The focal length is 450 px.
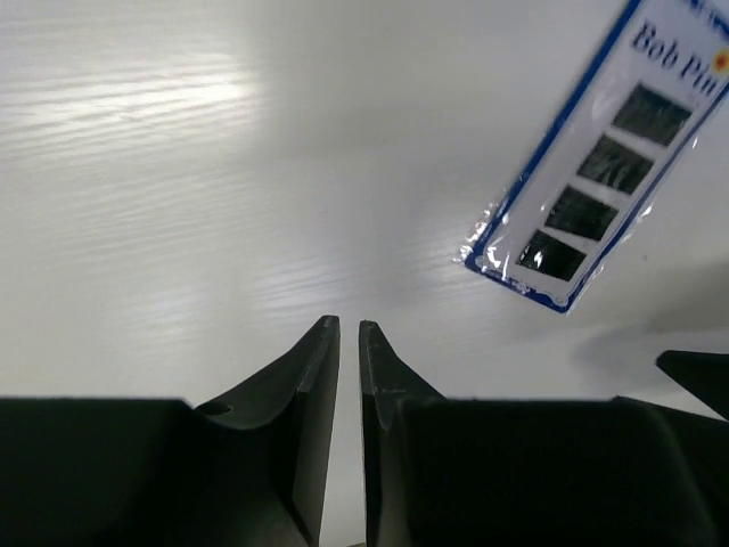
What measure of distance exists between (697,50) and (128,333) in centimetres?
32.2

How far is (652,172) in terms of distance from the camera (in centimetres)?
24.4

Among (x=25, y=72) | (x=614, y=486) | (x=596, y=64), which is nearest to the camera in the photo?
(x=614, y=486)

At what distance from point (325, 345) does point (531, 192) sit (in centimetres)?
16.6

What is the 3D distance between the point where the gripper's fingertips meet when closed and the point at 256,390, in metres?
0.066

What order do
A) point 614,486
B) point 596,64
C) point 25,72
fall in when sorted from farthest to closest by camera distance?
point 596,64, point 25,72, point 614,486

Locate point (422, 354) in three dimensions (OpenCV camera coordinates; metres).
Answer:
(0.035, 0.046, 0.270)

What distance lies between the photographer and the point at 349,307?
248 millimetres

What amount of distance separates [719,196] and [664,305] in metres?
0.072

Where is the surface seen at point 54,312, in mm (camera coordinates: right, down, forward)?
(-156, 18, 222)

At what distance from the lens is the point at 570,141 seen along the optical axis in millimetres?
229

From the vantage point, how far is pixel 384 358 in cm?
10.5

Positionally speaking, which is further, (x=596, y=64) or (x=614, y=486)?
(x=596, y=64)

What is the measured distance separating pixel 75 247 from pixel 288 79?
12.8cm

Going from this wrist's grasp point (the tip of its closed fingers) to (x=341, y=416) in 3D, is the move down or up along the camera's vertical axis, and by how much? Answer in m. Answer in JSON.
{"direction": "down", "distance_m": 0.070}

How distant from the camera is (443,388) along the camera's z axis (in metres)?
0.283

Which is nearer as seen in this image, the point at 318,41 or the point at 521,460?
the point at 521,460

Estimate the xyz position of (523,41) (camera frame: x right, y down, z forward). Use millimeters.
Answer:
(73, -109, 205)

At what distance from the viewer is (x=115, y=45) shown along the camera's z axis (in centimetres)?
18.0

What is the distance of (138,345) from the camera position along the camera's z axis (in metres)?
0.237

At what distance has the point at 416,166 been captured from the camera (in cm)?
22.1

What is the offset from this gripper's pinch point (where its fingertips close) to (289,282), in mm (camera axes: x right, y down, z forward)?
(-33, -14, 87)

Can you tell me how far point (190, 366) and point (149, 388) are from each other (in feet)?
0.089

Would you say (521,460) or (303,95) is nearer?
(521,460)

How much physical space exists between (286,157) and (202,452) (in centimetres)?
18.3

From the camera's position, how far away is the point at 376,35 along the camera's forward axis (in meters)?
0.195

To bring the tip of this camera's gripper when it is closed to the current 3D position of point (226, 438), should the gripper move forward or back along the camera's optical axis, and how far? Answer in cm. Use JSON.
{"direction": "back", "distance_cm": 10.6}
